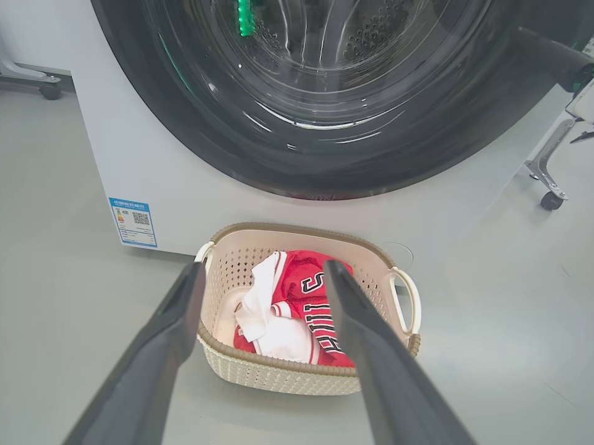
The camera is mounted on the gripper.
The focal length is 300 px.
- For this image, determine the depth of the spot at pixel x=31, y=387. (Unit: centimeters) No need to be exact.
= 32
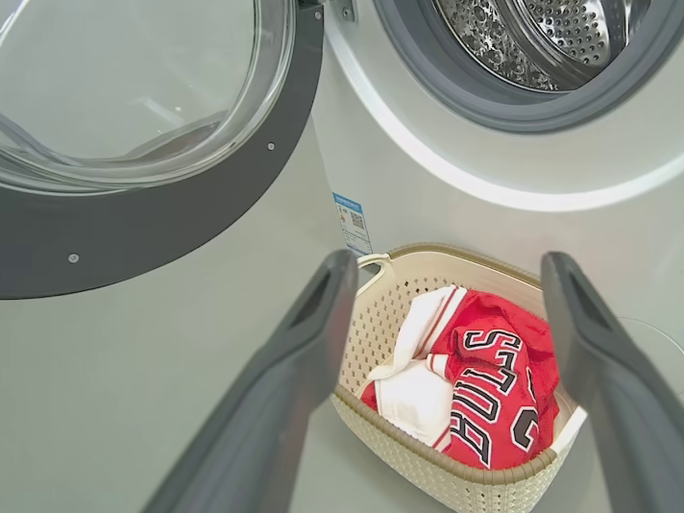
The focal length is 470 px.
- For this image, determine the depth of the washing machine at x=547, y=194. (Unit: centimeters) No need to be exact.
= 46
